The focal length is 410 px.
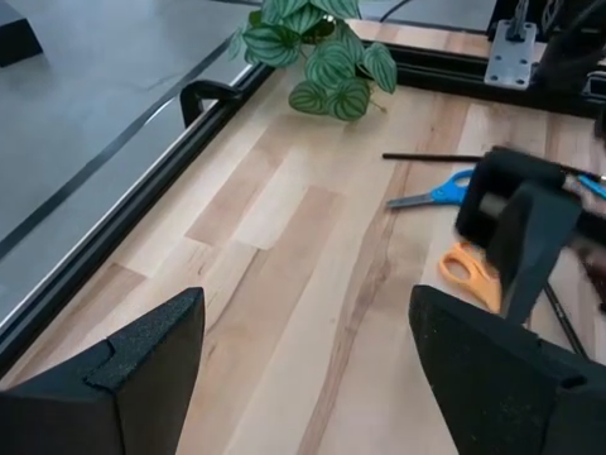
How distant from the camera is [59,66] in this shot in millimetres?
2416

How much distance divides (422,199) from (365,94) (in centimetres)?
14.8

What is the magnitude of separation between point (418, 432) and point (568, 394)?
248mm

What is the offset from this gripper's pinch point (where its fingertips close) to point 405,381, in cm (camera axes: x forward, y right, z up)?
(19.0, 7.2, -9.1)

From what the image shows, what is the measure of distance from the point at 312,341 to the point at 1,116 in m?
2.498

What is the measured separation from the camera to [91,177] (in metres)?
1.744

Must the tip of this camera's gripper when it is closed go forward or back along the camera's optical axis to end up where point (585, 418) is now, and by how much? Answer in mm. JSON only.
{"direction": "back", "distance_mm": 53}

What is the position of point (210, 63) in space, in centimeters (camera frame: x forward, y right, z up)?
(238.5, -55.1, 96.6)

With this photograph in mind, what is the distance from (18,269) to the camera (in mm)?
1420

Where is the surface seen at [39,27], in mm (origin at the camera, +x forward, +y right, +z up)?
(2770, -1881, 1432)

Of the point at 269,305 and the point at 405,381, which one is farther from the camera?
the point at 269,305

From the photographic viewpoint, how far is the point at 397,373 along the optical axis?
304 millimetres

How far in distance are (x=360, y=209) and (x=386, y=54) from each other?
195 millimetres

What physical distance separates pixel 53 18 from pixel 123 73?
112.7 centimetres

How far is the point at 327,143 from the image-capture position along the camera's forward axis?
1.583ft

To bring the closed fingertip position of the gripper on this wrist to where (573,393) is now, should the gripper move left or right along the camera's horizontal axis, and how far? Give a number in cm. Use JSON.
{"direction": "right", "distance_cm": 3.6}

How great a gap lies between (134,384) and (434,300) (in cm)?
6.7

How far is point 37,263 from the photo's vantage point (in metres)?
1.440

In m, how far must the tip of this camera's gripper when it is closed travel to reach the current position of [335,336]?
0.224

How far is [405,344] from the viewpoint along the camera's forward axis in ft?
1.048

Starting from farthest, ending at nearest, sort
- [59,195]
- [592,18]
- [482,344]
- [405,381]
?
[59,195] → [592,18] → [405,381] → [482,344]

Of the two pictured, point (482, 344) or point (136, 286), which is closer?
point (482, 344)

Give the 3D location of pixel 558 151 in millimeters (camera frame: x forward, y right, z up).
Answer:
(470, 280, 84)

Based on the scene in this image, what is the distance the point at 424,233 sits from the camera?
0.393 m

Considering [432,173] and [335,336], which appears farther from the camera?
[432,173]

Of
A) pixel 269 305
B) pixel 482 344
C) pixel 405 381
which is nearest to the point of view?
pixel 482 344

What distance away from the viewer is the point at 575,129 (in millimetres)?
494
